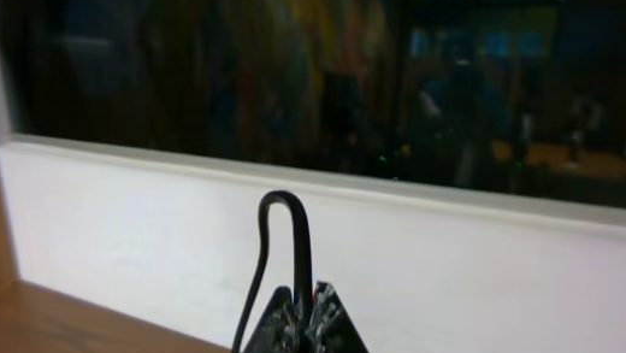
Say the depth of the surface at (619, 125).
628 millimeters
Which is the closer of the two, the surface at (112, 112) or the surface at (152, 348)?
the surface at (152, 348)
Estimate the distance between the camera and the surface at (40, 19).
924 millimeters
